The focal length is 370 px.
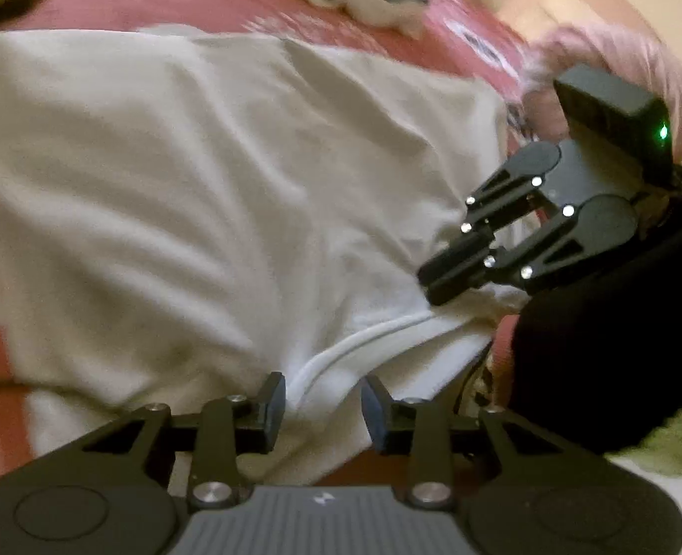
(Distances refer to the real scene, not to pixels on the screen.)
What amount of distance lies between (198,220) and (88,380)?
88 millimetres

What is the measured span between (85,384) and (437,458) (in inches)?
5.24

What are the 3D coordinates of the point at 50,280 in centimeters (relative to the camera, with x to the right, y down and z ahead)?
(-12.2, 0.0, 12.0)

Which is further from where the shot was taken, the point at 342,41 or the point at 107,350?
the point at 342,41

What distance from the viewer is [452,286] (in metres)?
0.197

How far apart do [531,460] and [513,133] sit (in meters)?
0.607

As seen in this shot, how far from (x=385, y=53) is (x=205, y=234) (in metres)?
0.364

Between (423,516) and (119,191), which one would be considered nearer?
(423,516)

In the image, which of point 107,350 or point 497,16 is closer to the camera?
point 107,350

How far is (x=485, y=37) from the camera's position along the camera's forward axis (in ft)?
2.892

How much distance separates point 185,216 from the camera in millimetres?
159

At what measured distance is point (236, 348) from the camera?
0.499 ft

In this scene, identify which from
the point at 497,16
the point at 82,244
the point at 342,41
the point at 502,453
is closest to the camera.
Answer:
the point at 502,453

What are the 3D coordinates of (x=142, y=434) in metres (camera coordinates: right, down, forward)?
(-0.045, 0.036, 0.069)

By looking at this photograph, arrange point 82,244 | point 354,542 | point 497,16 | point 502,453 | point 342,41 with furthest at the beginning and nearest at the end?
point 497,16 > point 342,41 > point 82,244 > point 502,453 > point 354,542

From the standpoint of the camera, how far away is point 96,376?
12.1 cm

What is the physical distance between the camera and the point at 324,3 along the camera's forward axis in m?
0.392

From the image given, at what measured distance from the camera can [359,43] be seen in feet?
1.221

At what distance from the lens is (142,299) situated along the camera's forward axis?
0.138 metres

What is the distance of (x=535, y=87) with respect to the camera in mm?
524

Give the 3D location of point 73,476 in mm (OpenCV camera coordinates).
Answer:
(-51, 38, 48)

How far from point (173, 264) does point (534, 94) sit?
653mm

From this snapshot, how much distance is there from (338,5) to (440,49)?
0.692ft
